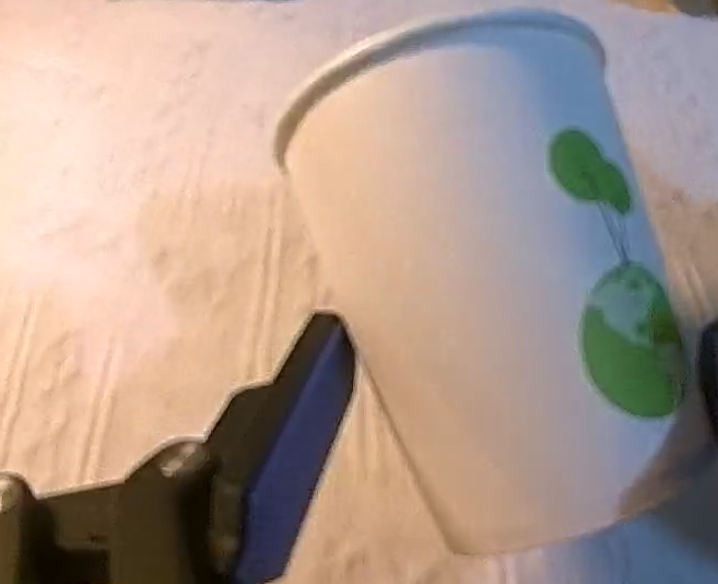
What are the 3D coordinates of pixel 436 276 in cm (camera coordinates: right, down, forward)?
(1.2, -0.3, 10.5)

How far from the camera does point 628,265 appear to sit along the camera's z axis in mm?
102

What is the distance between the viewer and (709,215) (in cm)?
21.4

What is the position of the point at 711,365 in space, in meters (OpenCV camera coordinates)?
(0.058, 0.014, 0.101)

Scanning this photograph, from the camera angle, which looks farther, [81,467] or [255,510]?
[81,467]

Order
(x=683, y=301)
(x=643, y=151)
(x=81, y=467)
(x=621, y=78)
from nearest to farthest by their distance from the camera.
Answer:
(x=81, y=467)
(x=683, y=301)
(x=643, y=151)
(x=621, y=78)

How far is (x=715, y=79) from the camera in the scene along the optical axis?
0.851ft

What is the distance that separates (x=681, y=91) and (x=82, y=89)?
259mm

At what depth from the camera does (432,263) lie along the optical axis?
0.10m

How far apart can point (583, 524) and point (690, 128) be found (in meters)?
0.20

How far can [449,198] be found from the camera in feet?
0.34

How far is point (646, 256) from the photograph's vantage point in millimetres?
105

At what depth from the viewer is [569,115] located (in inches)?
4.08

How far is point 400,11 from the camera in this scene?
28.9 cm

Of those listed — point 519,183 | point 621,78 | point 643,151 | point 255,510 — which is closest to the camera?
point 255,510

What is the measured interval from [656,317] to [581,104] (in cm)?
3.8

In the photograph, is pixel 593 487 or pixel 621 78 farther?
pixel 621 78

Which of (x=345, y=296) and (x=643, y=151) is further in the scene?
(x=643, y=151)

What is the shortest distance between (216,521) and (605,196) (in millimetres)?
77

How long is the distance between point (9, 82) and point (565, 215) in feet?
0.86

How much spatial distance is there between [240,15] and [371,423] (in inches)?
7.97

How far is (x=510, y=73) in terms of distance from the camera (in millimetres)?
103

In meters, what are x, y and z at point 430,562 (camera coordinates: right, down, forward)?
(0.014, 0.067, 0.156)
